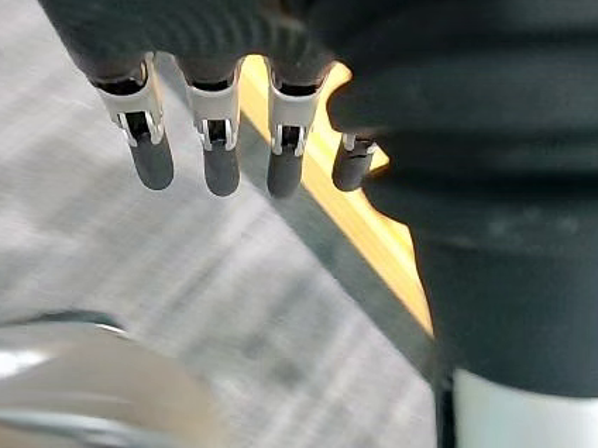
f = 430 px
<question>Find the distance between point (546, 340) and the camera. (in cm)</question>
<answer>4.7 centimeters.</answer>
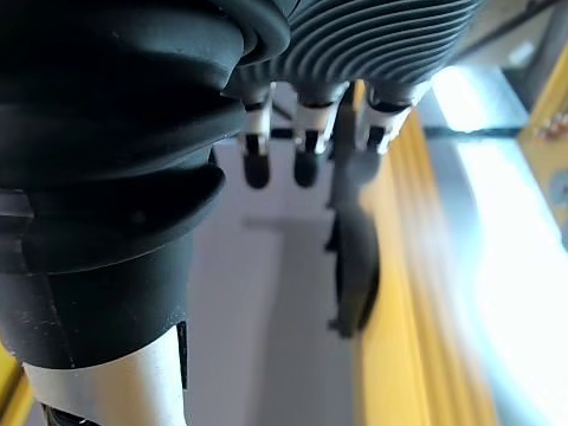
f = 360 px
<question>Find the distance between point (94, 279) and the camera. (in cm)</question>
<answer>6.3 centimeters.</answer>
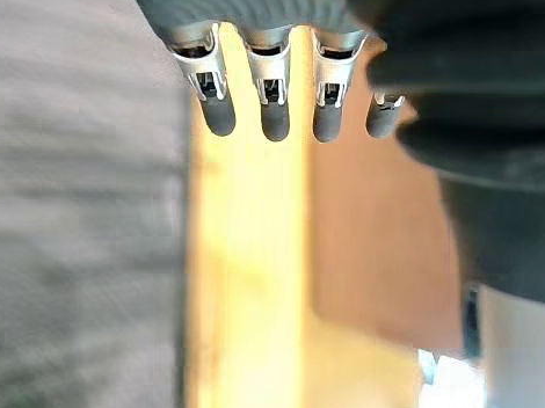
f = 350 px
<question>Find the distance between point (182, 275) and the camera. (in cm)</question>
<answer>61.5 centimeters.</answer>
